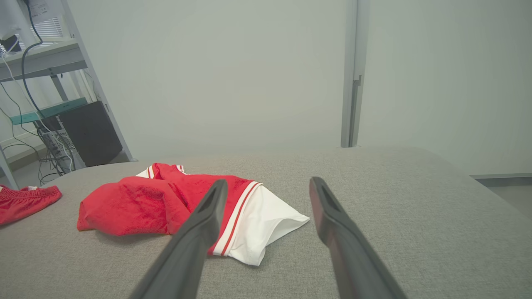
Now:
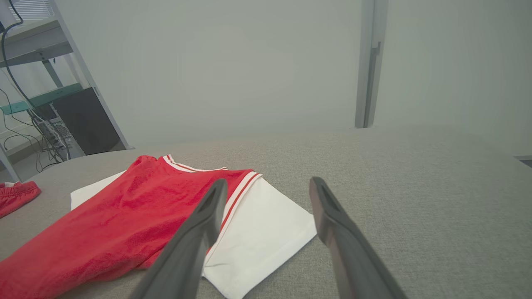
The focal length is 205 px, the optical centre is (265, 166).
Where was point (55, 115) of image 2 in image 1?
[60, 127]
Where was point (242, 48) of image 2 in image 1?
[242, 76]
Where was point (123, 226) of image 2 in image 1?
[148, 219]
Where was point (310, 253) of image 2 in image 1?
[294, 240]
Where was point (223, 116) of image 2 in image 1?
[223, 134]
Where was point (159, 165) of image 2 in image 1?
[173, 172]
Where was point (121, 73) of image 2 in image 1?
[132, 93]
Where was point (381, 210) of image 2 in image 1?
[350, 210]
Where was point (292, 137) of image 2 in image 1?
[285, 153]
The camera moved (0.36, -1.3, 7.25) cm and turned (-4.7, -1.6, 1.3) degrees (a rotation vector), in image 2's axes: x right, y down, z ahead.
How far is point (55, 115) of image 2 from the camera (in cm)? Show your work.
In image 1: (60, 127)
Lens distortion: too large to triangulate
Estimated depth ≈ 122.1 cm
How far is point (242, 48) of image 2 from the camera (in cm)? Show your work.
In image 1: (242, 76)
Lens distortion: small
With the camera's turn undone = (242, 76) rotated by (4.7, 1.6, -1.3) degrees = (245, 56)
Parallax in y = 56 - 48 = 8 px, too small to triangulate
Estimated depth ≈ 64.2 cm
